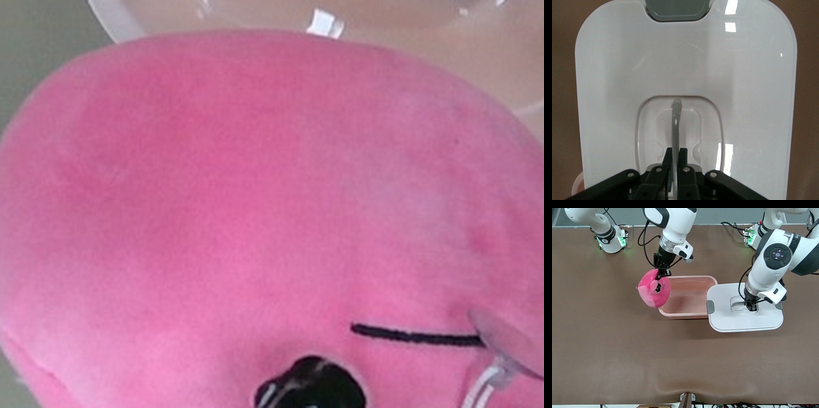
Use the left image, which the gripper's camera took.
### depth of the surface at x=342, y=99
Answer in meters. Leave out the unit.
0.227

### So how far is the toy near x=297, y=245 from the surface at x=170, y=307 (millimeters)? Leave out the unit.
35

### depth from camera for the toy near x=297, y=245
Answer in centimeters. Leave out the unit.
19.1

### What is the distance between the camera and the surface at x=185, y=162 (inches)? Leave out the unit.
8.2

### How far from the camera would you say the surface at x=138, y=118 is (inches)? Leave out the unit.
8.7

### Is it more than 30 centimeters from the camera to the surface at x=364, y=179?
nope

